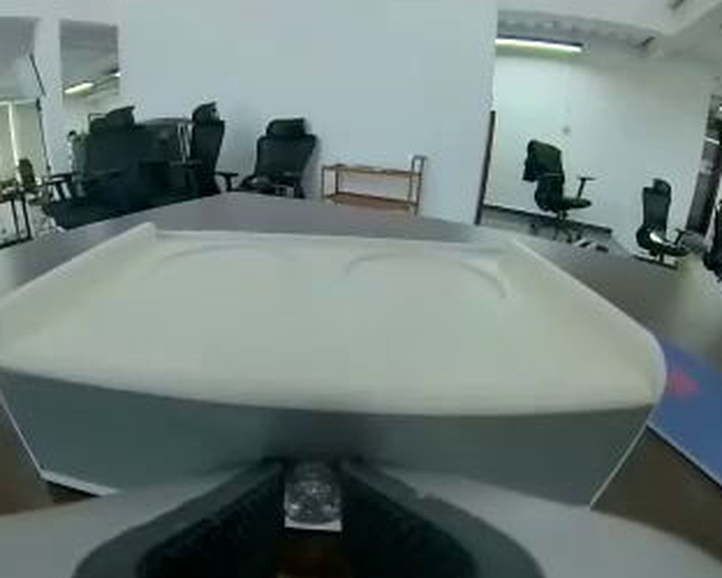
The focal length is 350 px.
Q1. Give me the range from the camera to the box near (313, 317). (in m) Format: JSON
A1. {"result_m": 0.12}

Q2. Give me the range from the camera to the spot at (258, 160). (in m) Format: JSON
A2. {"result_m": 2.69}

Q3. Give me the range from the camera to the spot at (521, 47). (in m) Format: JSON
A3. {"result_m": 4.02}

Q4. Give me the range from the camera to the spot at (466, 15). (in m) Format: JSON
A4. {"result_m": 2.02}

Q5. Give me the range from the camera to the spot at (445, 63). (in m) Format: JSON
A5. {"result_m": 2.19}

